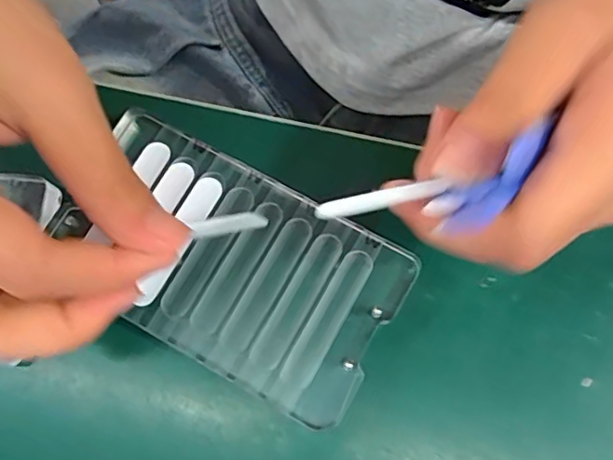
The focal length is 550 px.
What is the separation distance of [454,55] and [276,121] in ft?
0.451

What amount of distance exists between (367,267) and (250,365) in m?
0.052

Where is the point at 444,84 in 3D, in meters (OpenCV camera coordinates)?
(0.080, -0.084, 0.319)

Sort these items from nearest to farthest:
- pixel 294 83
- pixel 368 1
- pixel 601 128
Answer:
pixel 601 128 → pixel 368 1 → pixel 294 83

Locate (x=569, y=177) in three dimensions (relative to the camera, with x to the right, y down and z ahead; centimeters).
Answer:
(6.4, -1.3, 13.5)

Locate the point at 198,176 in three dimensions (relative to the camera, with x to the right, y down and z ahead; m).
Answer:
(-0.039, -0.020, 0.203)

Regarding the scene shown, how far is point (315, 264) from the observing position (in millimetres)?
194

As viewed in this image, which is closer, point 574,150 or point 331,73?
point 574,150

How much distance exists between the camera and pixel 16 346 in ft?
0.477

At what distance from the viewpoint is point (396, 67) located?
312mm

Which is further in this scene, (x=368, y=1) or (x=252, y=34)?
(x=252, y=34)

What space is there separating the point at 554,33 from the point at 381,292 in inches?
3.91

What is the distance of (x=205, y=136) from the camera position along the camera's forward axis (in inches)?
8.65

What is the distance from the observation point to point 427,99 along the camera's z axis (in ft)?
1.069

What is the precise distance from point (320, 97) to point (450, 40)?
0.104 metres

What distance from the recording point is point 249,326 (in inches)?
7.46

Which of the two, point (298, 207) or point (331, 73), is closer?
point (298, 207)

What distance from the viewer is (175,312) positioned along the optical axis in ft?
0.626

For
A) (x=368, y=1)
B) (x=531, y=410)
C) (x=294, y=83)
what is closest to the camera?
(x=531, y=410)

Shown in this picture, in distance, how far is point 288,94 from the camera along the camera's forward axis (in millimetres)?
378

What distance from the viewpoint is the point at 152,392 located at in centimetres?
19.0
